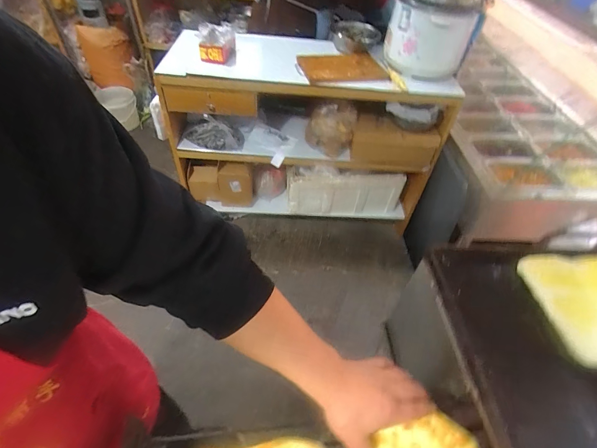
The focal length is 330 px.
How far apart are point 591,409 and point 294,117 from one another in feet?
4.531

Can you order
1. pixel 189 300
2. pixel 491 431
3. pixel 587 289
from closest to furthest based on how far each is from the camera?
pixel 189 300 < pixel 491 431 < pixel 587 289

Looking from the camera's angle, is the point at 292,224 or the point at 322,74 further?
the point at 292,224

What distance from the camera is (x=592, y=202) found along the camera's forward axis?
111.7cm

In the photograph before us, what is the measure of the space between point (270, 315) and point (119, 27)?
93.46 inches

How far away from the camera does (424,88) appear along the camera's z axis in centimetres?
129.0

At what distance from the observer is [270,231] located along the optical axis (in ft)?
5.658

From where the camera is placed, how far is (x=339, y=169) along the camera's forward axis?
4.792 feet

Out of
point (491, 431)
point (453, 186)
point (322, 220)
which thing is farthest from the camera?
point (322, 220)

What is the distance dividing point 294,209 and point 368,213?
360mm

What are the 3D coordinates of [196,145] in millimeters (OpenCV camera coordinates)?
(-426, -327, 1390)

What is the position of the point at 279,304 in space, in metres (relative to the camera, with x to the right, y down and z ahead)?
(-0.021, 0.093, 0.383)

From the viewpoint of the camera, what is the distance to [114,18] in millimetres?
2042

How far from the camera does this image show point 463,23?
105.5cm

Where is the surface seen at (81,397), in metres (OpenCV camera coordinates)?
(-0.243, 0.195, 0.374)

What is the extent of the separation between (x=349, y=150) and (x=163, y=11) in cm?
147.6

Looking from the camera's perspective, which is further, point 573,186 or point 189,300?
point 573,186

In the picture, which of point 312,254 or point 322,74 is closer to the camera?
point 322,74

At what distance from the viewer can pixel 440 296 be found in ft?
1.683

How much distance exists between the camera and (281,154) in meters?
1.392

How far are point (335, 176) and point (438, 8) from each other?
27.12 inches

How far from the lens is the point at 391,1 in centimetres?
112.8

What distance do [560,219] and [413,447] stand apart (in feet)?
3.753
